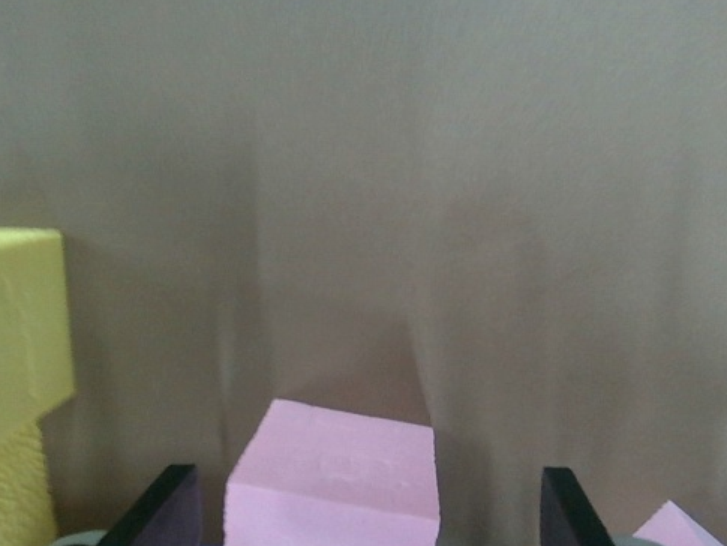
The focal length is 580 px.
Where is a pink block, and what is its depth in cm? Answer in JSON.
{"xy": [333, 491], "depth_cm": 15.9}
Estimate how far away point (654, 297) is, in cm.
20.9
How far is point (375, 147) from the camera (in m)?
0.201
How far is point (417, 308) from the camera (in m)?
0.212
